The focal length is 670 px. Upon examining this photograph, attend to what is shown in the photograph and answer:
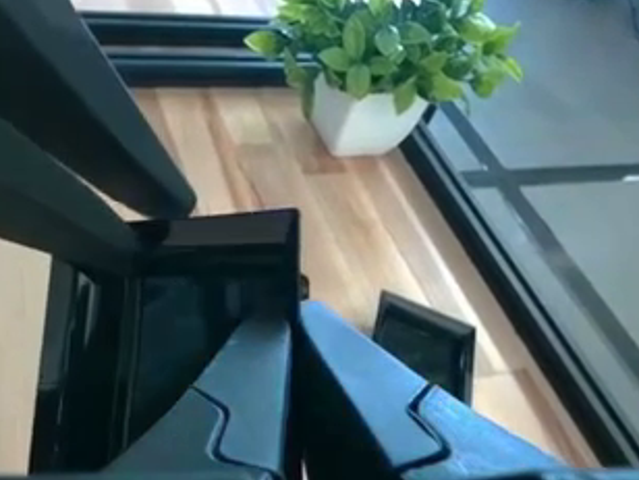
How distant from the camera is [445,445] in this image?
64 millimetres

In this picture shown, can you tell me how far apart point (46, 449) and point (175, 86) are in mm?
432

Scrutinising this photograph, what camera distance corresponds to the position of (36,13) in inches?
4.60

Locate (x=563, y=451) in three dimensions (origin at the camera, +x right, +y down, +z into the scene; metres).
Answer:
(0.138, 0.121, 0.407)

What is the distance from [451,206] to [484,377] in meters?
0.136

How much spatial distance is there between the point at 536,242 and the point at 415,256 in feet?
5.029

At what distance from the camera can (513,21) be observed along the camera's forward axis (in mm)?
2836

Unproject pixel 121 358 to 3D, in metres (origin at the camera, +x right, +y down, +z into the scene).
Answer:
(-0.037, 0.022, 0.125)

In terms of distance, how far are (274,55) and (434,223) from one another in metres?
0.168

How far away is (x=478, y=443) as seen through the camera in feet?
0.214

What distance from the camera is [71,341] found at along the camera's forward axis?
124mm

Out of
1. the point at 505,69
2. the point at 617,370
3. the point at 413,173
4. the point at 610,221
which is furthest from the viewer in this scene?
the point at 610,221

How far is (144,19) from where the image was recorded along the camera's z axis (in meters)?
0.533

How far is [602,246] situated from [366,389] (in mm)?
2079

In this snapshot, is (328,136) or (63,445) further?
(328,136)

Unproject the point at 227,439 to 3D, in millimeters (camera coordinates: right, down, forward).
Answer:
(-9, 19, 63)

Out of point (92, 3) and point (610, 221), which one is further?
point (610, 221)

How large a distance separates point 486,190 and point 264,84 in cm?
154.6

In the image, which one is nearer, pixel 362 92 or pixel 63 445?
pixel 63 445

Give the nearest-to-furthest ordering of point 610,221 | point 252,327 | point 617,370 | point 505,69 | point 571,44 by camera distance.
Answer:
point 252,327 < point 505,69 < point 617,370 < point 610,221 < point 571,44

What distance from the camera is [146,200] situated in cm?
12.8

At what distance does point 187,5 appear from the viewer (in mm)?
589

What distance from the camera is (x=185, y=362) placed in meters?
0.119
